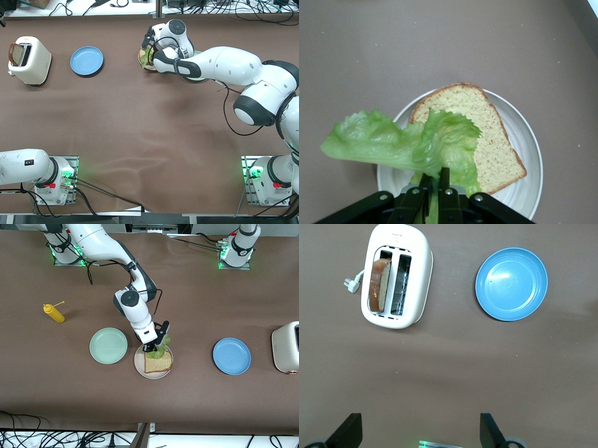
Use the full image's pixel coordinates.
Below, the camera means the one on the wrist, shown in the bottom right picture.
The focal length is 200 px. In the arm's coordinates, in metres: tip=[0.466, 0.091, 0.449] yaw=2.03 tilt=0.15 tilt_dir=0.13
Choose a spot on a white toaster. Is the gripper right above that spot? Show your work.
White toaster: pixel (419, 282)
Going straight down, the gripper lands at: (438, 327)
Error right in the picture ≈ -0.034 m
Error up in the picture ≈ 0.123 m
Picture right, in the arm's axes = (cos(yaw), sin(yaw)) = (cos(2.03), sin(2.03)) = (-0.443, 0.896)
Picture up, in the arm's axes = (-sin(yaw), cos(yaw)) = (-0.896, -0.443)
Move = error right * picture right + error up * picture up = -0.034 * (-0.443, 0.896) + 0.123 * (-0.896, -0.443) = (-0.095, -0.085) m
New position = tip + move = (0.466, 0.091) + (-0.095, -0.085) = (0.371, 0.006) m
Length of the move = sqrt((-0.095)^2 + (-0.085)^2) = 0.127 m
Lined up (within 0.02 m)? 0.127 >= 0.02, so no
